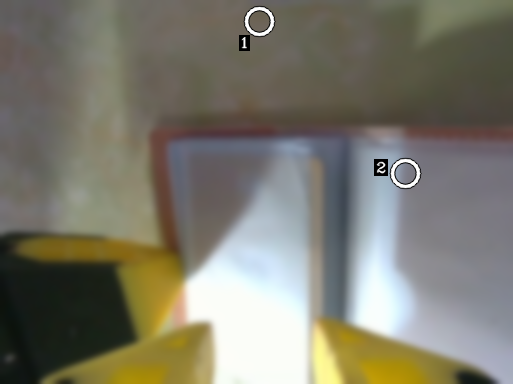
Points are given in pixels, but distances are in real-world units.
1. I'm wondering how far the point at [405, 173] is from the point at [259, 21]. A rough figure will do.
Approximately 73 millimetres
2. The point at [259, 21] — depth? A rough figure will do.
Approximately 127 millimetres
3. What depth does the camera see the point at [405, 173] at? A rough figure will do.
Approximately 101 millimetres
